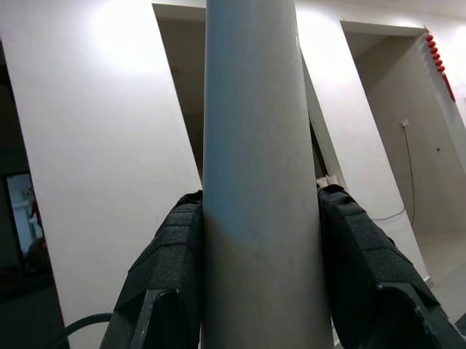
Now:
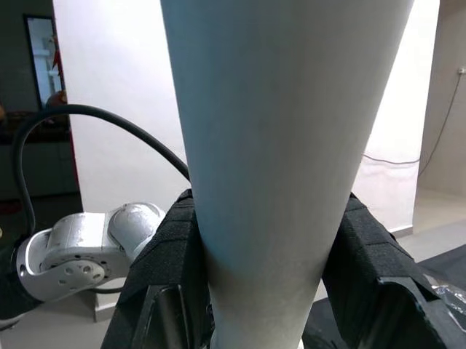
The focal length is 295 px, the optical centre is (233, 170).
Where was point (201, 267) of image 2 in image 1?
on the gripper
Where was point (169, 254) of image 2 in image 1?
on the gripper
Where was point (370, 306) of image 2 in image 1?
on the gripper
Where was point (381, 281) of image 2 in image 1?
on the gripper
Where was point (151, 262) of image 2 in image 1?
on the gripper
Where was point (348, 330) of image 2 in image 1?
on the gripper
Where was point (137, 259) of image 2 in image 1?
on the gripper
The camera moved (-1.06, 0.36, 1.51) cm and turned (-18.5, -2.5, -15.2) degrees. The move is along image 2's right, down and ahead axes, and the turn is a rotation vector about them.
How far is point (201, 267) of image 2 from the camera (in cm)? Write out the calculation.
In image 1: it moves with the camera, so can't triangulate
Depth ≈ 7.6 cm
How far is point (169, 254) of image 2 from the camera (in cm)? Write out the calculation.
In image 1: it moves with the camera, so can't triangulate
Depth ≈ 6.5 cm
